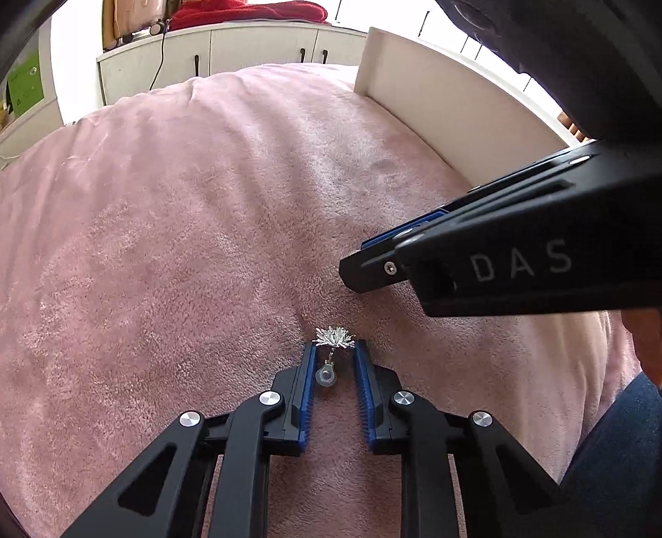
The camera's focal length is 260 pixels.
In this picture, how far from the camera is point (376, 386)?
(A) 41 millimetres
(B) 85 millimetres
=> B
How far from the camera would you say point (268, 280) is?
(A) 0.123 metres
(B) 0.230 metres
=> A
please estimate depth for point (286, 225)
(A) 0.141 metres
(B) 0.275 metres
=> A
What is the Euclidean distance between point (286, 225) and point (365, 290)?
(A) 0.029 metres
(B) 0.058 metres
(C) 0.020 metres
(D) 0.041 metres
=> B
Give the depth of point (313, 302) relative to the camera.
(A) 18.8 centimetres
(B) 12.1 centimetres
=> B
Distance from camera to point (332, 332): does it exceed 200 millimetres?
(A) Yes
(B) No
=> B
